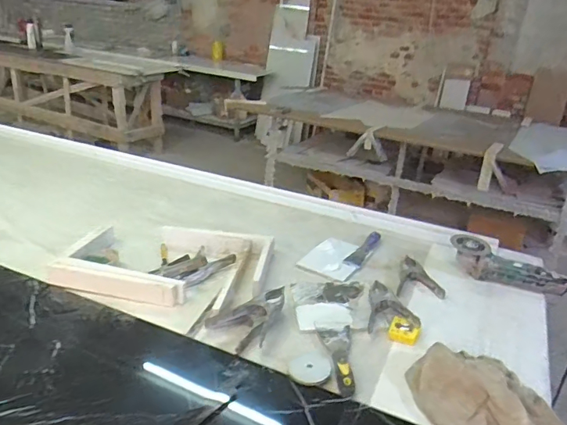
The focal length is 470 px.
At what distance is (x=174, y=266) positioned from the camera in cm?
113.0

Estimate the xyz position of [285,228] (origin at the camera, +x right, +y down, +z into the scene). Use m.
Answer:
(0.007, 0.048, 1.406)

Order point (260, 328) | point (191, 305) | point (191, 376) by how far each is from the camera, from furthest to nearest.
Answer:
point (191, 305)
point (260, 328)
point (191, 376)

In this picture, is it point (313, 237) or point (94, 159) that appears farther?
point (94, 159)

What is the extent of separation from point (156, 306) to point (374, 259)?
0.598 m

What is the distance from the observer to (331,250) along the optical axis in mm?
1284

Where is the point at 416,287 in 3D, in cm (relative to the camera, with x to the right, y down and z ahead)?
(33.0, 18.8, 117.2)

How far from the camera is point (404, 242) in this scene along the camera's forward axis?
138.9 cm

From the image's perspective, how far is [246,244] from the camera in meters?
1.255

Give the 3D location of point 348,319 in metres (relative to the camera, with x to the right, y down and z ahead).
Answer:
(0.141, 0.233, 1.022)

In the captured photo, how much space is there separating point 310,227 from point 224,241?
287mm

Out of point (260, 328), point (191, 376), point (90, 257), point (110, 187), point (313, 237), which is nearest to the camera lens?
point (191, 376)

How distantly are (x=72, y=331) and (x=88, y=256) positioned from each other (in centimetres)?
26.9

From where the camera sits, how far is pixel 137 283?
1029mm

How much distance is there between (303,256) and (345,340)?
0.330 meters

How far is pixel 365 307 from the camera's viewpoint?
41.39 inches

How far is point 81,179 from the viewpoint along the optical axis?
1.629 m

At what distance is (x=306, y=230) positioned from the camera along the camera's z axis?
1.395 meters

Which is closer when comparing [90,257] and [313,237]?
[90,257]

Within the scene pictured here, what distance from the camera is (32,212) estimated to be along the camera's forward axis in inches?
54.31

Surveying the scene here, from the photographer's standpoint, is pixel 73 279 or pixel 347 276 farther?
pixel 347 276

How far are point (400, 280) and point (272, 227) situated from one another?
1.366 feet

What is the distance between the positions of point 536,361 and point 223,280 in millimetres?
717
